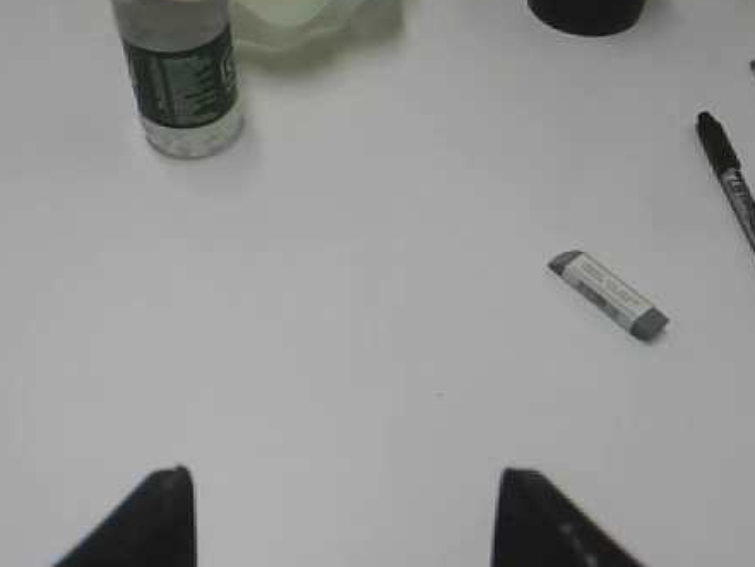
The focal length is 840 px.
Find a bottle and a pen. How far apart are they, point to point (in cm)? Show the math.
Bottle: pixel (173, 52), depth ≈ 43.3 cm
Pen: pixel (749, 206), depth ≈ 46.0 cm
Gap in the image plane ≈ 31.7 cm
Depth gap = 46.0 - 43.3 = 2.7 cm
Total distance = sqrt(gap in the image plane^2 + depth gap^2) = sqrt(31.7^2 + 2.7^2) = 31.8 cm
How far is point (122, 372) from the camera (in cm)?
40.4
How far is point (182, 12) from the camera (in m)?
0.421
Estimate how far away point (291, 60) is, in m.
0.546
